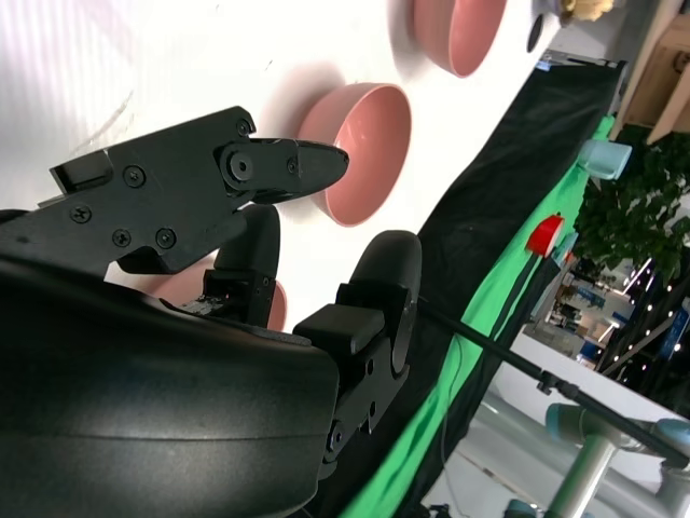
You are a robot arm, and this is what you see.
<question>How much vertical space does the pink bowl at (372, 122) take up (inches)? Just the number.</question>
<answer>2.2</answer>
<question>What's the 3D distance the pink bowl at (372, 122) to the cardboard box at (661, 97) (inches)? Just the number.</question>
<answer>73.8</answer>
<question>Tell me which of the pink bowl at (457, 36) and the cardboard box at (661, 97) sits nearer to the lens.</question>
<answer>pink bowl</answer>
